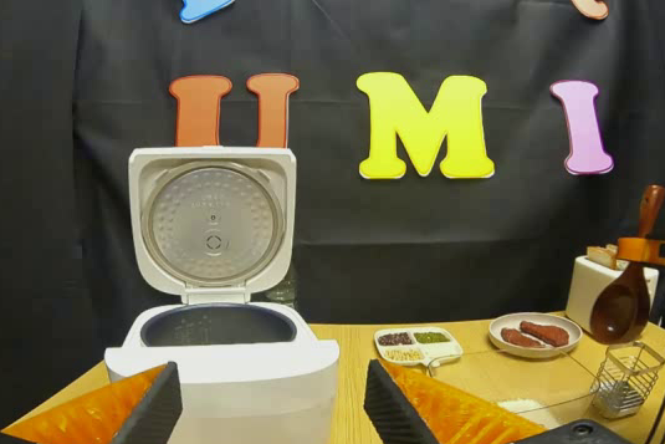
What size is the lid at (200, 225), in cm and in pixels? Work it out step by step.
Actual span ≈ 22.4 cm
Edges: (132, 225), (292, 225)
Span in the image = 292 - 132 = 160 px
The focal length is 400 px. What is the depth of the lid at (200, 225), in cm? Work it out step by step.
Distance = focal length * actual span / span in the image = 400 * 22.4 / 160 = 56.0 cm
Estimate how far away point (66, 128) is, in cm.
84.9
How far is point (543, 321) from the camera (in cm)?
68.2
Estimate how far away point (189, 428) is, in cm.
29.1
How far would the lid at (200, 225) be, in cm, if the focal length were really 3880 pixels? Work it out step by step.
Distance = focal length * actual span / span in the image = 3880 * 22.4 / 160 = 543.2 cm
